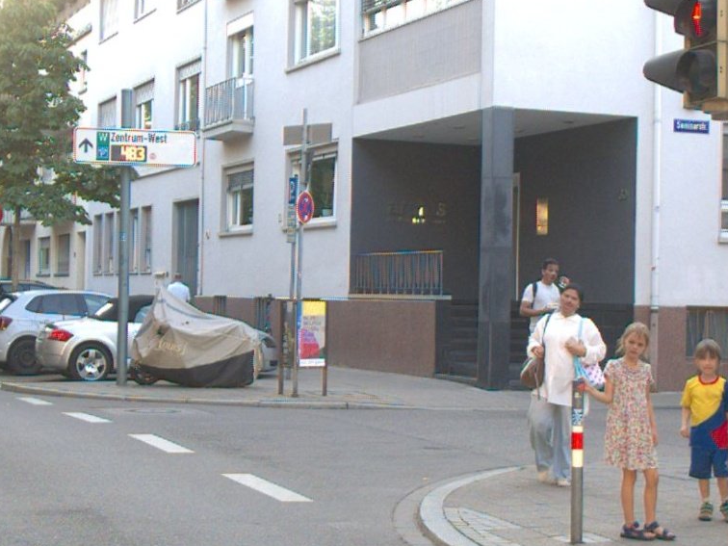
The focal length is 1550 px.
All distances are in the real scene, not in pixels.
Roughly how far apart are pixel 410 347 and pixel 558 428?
13686 mm

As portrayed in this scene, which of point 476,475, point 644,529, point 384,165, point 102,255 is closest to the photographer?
point 644,529

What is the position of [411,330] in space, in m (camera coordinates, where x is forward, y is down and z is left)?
(25.94, 0.92, -0.78)

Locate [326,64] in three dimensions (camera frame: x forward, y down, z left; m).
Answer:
(29.62, -3.79, 0.71)

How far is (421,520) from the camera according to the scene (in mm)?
10447

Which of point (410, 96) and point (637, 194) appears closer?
point (637, 194)

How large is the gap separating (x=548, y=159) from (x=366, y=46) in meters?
3.95

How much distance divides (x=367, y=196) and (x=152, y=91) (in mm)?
14793

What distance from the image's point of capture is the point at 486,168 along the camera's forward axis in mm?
23545

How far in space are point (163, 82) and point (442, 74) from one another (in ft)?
54.1

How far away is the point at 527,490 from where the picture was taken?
460 inches

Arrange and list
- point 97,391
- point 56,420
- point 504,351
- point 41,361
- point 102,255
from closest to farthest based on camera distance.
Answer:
point 56,420
point 97,391
point 504,351
point 41,361
point 102,255

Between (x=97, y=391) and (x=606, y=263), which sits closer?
(x=97, y=391)

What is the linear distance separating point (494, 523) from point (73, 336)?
15.2 m

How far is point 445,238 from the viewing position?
2908 centimetres

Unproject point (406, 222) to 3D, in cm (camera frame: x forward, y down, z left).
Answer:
(2868, -87, -78)

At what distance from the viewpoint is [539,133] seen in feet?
89.1

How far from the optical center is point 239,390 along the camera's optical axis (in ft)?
71.4

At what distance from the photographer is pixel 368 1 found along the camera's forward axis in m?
28.3

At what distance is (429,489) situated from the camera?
11990mm

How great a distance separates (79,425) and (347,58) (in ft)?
46.0

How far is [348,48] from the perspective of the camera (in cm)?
2873

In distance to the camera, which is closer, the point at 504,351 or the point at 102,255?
the point at 504,351
